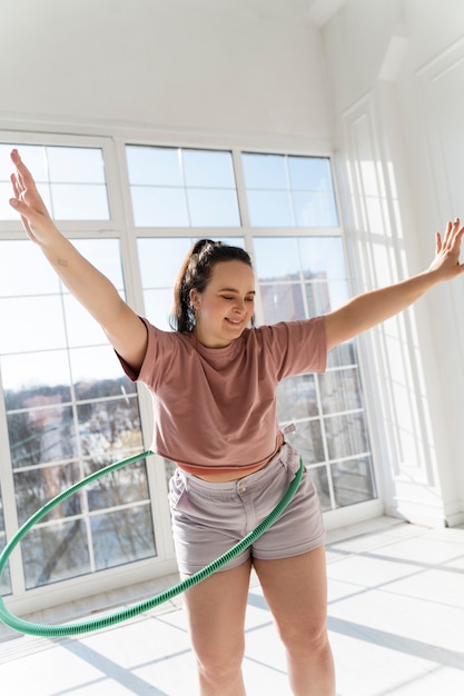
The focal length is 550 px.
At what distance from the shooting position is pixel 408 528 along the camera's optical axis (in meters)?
4.02

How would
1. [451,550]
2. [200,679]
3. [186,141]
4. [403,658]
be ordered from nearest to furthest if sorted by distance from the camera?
[200,679] → [403,658] → [451,550] → [186,141]

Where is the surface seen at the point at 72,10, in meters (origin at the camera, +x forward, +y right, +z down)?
(3.68, -1.07, -2.27)

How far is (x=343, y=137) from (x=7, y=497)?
12.0 ft

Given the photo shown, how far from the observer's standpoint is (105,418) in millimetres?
3684

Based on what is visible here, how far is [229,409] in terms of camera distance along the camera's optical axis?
56.6 inches

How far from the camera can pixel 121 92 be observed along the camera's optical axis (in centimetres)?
380

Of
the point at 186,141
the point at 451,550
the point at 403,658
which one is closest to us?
the point at 403,658

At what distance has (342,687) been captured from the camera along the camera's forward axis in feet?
7.00

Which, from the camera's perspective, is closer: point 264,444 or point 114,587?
point 264,444

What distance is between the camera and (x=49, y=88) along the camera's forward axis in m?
3.58

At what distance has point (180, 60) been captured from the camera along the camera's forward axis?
3.99 m

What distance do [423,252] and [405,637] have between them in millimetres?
2645

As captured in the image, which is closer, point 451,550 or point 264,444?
point 264,444

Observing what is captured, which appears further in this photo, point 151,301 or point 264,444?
point 151,301

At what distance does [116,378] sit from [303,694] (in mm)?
2617

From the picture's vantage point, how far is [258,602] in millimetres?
3078

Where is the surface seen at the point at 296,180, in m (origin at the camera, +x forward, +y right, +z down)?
(4.51, 0.53, -1.38)

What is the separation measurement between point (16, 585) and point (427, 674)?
2379 millimetres

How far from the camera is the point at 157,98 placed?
3.90m

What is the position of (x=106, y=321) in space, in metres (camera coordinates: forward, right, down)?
(1.30, -0.30, -0.06)

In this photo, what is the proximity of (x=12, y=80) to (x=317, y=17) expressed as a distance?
253 centimetres

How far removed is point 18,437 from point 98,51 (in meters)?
2.64
